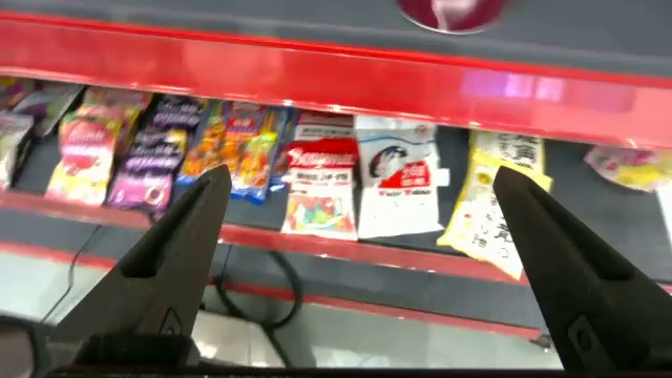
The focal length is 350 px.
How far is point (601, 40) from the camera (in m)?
0.20
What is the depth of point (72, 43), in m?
0.20
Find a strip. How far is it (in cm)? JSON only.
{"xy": [314, 68], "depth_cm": 19.6}
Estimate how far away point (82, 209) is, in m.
0.63
